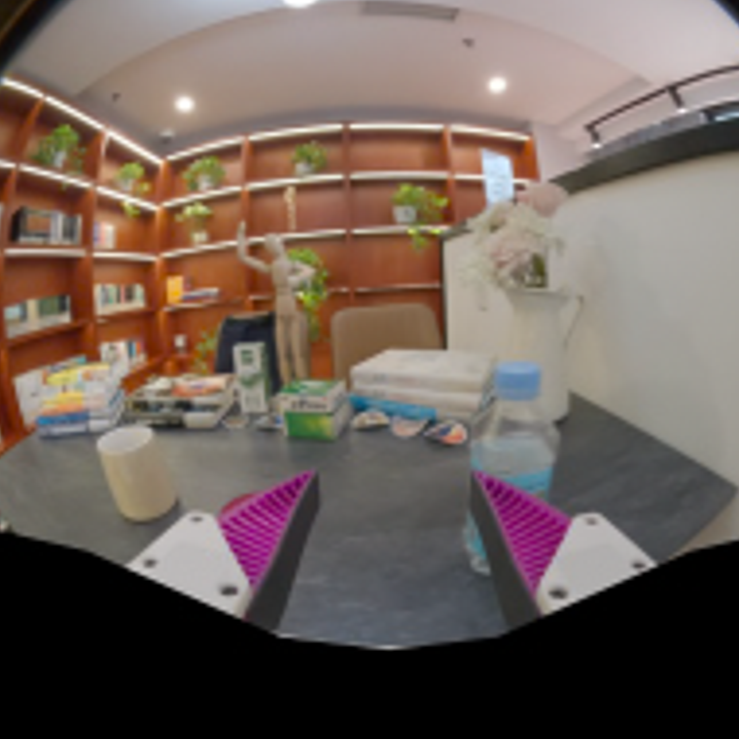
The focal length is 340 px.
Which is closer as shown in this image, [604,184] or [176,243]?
[604,184]

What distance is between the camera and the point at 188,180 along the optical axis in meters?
2.08

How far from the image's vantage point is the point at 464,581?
0.23 metres

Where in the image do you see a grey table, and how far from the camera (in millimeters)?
(375, 523), 321 millimeters

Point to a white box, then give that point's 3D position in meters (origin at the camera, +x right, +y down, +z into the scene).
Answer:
[418, 383], at (0.079, 0.023, 0.552)

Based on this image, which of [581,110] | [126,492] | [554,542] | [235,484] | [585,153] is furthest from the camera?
[585,153]

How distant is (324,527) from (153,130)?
9.952ft

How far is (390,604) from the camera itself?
0.21m

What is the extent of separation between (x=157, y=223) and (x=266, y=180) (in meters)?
0.98

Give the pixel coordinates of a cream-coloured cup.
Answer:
(138, 472)

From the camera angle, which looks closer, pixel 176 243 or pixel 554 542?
pixel 554 542

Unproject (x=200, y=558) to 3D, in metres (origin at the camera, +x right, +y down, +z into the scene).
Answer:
(-0.047, 0.053, 0.074)

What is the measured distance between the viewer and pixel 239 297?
96.47 inches

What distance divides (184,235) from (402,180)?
1847 mm

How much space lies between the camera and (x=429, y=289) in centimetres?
256.3

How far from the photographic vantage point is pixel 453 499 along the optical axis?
13.68 inches

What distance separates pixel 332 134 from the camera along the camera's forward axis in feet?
7.12

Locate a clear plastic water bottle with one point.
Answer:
[523,437]

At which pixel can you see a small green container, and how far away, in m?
(313,410), 0.504 m

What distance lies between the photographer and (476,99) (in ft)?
6.13

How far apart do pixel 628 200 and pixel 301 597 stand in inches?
25.48

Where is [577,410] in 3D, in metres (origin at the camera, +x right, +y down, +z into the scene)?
(0.366, 0.080, 0.519)
